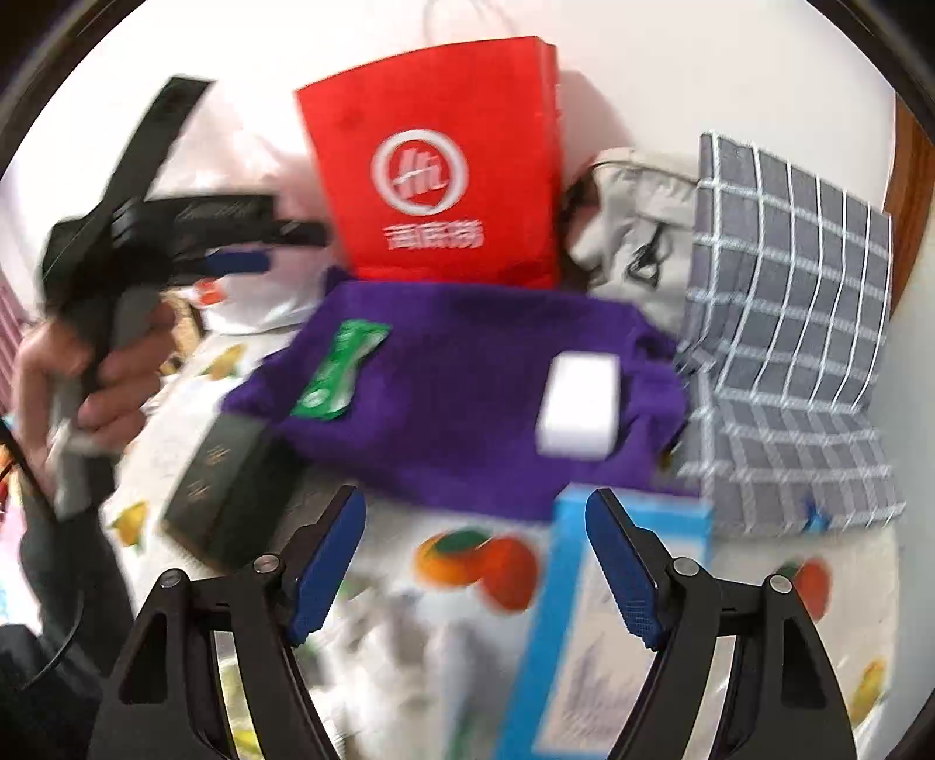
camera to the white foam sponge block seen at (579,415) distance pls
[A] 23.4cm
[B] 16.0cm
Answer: [A]
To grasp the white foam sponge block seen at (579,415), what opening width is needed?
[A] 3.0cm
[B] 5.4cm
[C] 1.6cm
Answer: [B]
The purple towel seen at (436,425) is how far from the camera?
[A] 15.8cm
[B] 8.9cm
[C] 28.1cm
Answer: [C]
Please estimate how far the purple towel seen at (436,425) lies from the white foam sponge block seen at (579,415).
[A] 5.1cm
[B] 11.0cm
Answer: [B]
